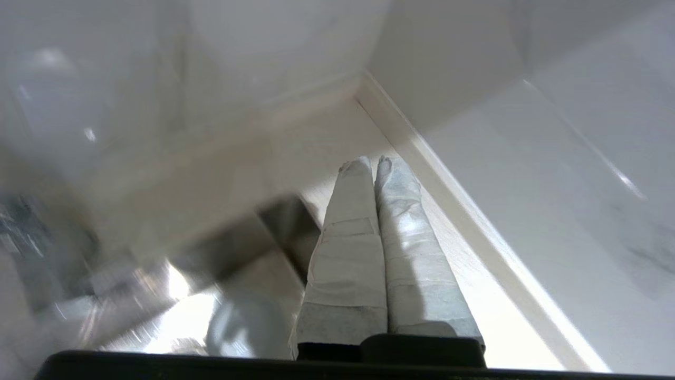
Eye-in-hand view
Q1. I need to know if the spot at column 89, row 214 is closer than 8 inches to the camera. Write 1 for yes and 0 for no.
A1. 0

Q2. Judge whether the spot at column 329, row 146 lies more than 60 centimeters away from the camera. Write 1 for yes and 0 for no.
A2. 0

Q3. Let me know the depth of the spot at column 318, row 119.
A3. 51.4 centimeters.

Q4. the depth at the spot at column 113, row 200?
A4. 39.6 centimeters.

